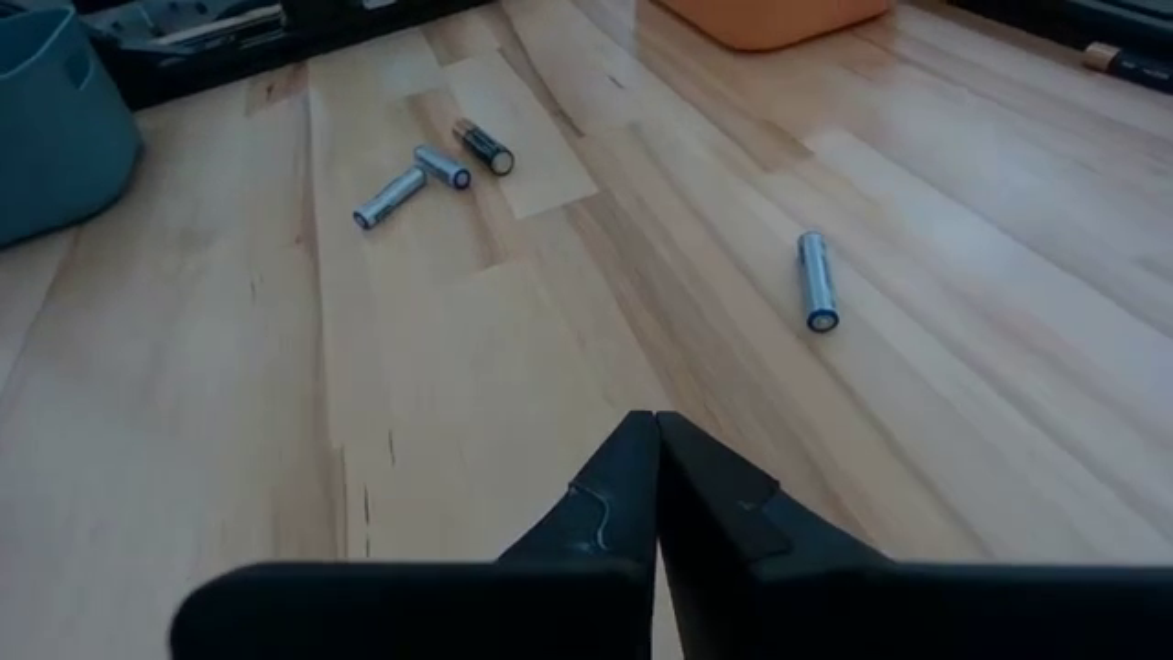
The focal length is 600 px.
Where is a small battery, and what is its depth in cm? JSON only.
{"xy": [409, 182], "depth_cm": 29.7}
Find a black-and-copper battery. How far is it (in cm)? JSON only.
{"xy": [490, 153], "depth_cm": 29.7}
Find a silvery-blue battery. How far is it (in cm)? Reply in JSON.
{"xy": [812, 246], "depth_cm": 21.8}
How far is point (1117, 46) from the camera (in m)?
0.28
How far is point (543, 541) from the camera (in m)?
0.06
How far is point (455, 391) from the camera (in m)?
0.21
